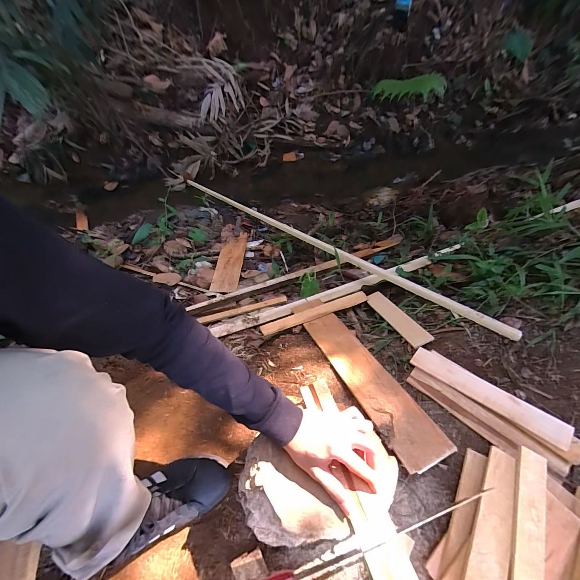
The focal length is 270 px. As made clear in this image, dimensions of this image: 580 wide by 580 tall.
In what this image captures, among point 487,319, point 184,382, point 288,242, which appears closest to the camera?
point 184,382

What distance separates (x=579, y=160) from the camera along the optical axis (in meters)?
1.238

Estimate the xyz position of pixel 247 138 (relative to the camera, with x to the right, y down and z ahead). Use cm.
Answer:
(-29.0, -102.1, 182.8)

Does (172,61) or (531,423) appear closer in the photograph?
(531,423)

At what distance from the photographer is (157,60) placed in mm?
1864

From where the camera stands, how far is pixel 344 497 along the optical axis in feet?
1.197

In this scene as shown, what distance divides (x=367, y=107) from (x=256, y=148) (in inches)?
33.33

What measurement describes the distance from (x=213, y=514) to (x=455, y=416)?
0.513 meters

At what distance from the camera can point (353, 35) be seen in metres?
1.598

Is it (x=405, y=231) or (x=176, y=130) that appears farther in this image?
(x=176, y=130)

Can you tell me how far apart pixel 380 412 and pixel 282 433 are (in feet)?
0.893

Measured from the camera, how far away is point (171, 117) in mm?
1846

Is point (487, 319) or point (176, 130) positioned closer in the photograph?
point (487, 319)

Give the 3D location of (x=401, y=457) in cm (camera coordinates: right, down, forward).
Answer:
(20.1, 30.3, 49.0)

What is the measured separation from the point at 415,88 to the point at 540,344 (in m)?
1.932

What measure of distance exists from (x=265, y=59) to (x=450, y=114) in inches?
57.67

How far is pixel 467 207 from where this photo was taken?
1128mm

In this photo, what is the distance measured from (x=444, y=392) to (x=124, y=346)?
2.014ft

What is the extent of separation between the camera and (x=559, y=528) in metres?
0.430

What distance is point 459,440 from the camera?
538 mm

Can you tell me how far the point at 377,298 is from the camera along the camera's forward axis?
878 mm

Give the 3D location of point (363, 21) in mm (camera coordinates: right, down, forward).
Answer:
(418, -1533, 1548)

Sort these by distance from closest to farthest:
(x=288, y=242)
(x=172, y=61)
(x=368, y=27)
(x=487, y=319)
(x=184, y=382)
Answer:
(x=184, y=382), (x=487, y=319), (x=288, y=242), (x=368, y=27), (x=172, y=61)
